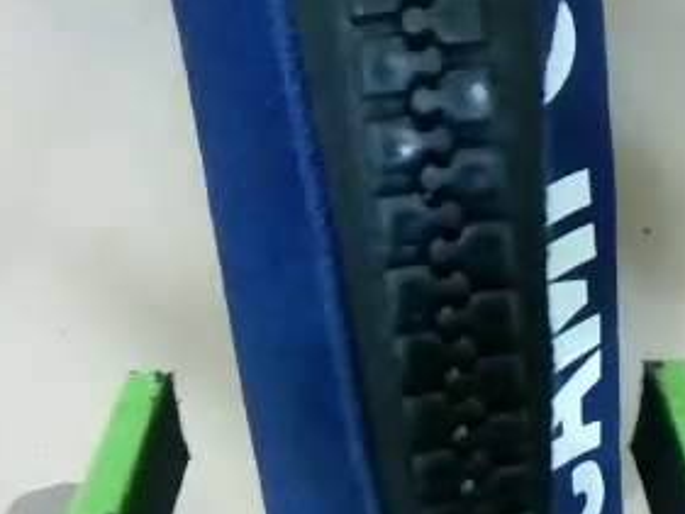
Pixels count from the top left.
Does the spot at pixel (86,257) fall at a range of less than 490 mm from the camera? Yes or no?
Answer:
Yes.
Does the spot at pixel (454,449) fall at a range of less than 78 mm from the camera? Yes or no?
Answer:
No.
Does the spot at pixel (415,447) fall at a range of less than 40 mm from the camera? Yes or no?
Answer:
No.
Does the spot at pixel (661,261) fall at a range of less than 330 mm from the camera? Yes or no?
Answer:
Yes.
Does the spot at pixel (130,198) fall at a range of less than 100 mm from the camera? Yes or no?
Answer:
No.
